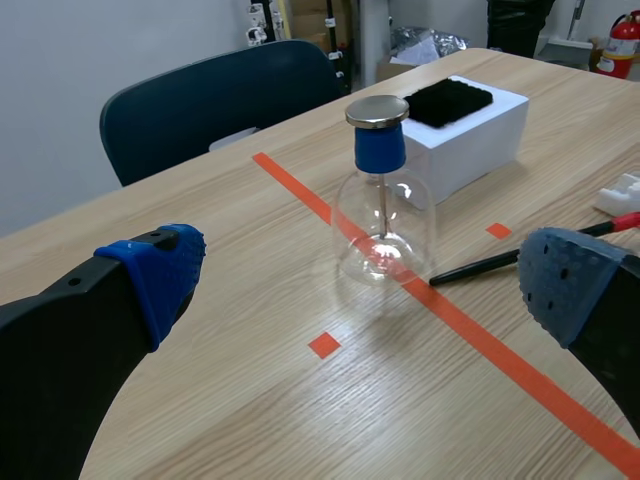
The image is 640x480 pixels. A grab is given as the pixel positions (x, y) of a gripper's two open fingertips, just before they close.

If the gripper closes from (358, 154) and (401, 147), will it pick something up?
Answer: No

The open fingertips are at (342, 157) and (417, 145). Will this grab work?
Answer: Yes

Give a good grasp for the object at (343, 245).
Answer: [[335, 154], [421, 142]]

